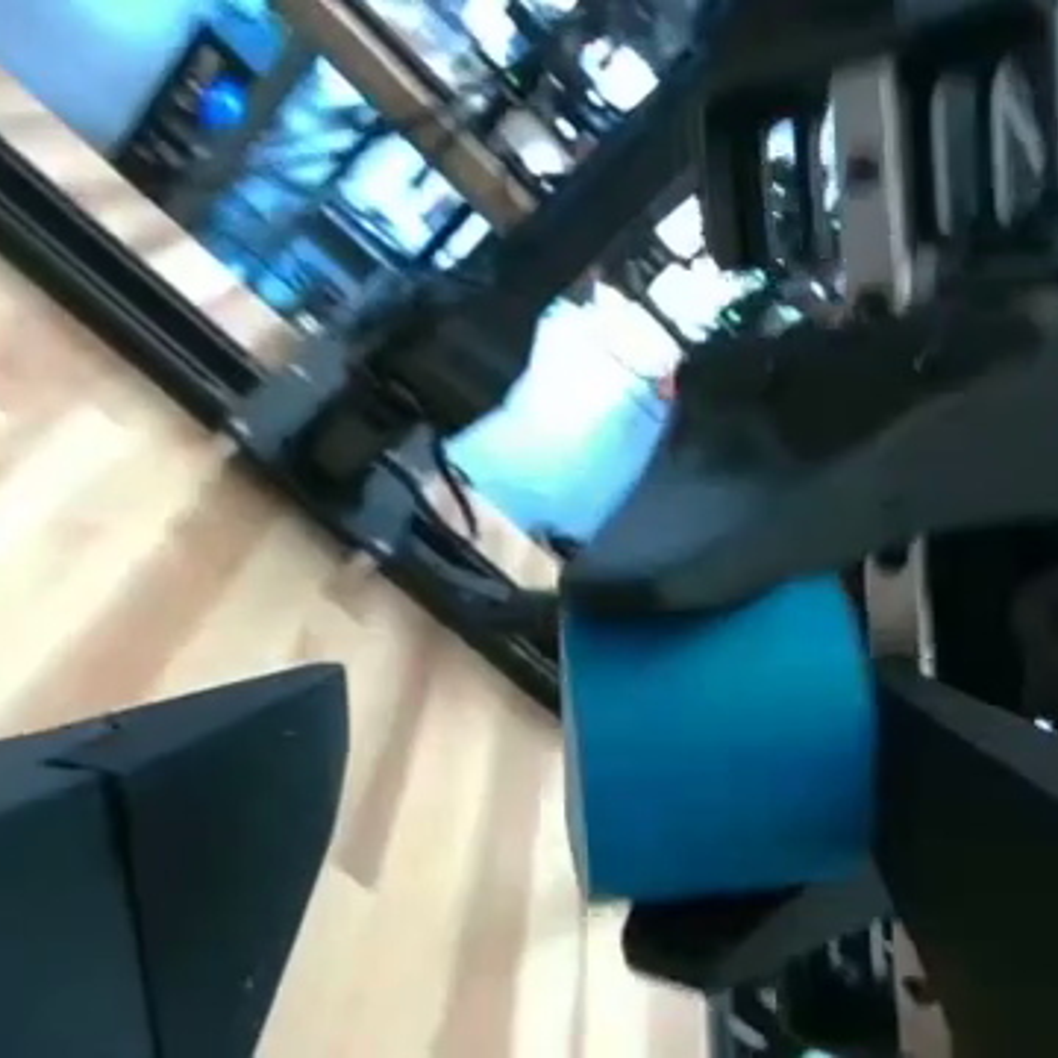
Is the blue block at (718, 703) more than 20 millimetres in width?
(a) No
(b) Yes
(b) Yes

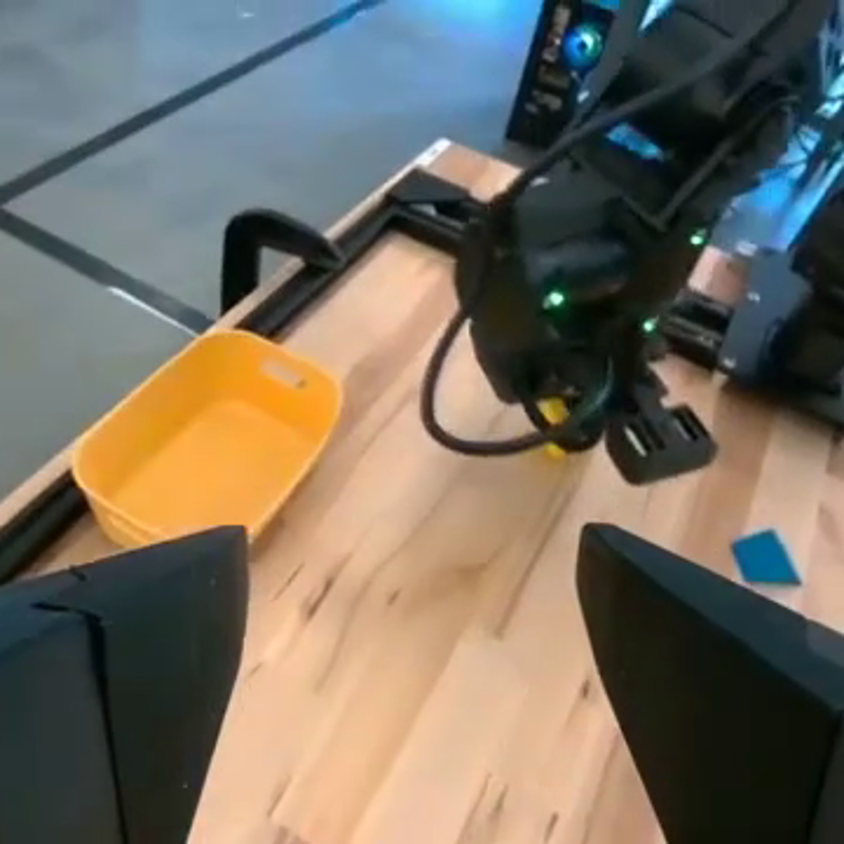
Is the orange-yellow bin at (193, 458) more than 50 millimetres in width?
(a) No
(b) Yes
(b) Yes

